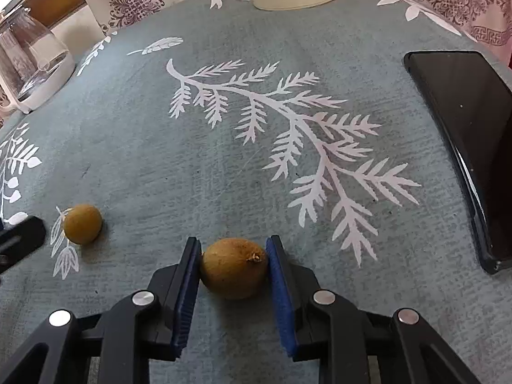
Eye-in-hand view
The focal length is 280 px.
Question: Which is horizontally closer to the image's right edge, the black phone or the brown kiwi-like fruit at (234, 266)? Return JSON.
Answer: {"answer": "the black phone"}

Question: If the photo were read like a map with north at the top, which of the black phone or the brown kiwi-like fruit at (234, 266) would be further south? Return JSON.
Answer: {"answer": "the brown kiwi-like fruit"}

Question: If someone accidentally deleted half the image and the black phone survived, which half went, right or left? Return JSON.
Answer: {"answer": "left"}

